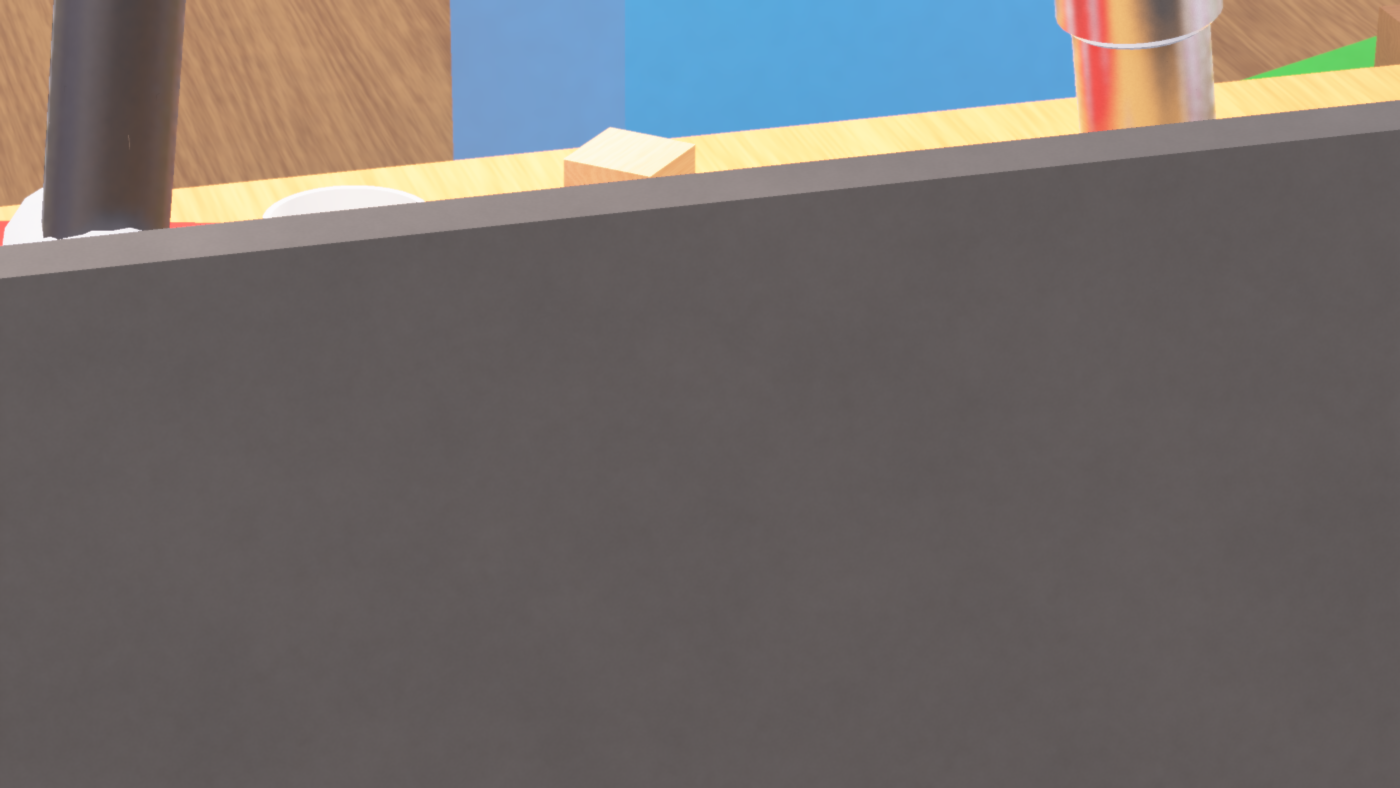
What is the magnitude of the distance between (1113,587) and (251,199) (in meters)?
1.00

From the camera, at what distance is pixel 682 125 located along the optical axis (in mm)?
3394

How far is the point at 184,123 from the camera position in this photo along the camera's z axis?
14.402 feet

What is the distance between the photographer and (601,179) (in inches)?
74.61

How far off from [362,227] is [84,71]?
0.45 m

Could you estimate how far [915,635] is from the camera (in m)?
1.04

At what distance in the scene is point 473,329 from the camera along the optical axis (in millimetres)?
963

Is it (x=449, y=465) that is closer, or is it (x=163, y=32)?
(x=449, y=465)

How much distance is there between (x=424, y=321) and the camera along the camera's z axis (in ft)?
3.14

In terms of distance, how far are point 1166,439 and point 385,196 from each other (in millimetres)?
807

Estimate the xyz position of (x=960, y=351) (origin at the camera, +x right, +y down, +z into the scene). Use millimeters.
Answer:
(68, -11, 1006)

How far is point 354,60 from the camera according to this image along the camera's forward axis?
4578 millimetres

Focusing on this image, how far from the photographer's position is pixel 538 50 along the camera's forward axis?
3.67m

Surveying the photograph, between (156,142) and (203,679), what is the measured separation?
44.9 cm

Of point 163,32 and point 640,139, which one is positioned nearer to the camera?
point 163,32

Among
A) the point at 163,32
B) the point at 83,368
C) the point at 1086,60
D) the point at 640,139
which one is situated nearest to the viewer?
the point at 83,368

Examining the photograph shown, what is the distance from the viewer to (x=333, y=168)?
427.0cm

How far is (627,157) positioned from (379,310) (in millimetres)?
956

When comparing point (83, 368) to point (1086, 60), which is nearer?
point (83, 368)

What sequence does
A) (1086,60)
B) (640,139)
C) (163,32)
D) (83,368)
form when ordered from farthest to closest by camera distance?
1. (640,139)
2. (1086,60)
3. (163,32)
4. (83,368)

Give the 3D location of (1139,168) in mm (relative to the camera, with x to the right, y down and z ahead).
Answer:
(113, -58, 998)

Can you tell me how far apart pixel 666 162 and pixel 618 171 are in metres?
0.03

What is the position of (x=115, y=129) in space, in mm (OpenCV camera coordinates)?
(-209, -95, 1384)
